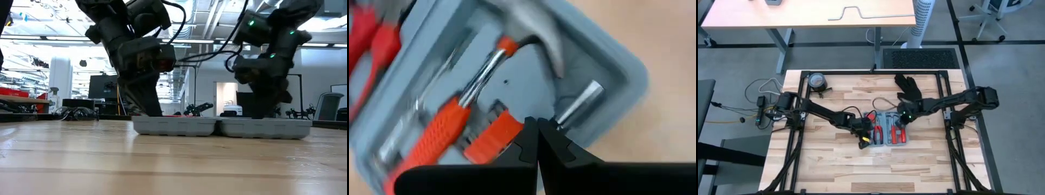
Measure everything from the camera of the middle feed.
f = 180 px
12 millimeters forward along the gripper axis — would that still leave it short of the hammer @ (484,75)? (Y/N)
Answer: Y
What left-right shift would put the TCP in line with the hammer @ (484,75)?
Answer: left: 36 millimeters
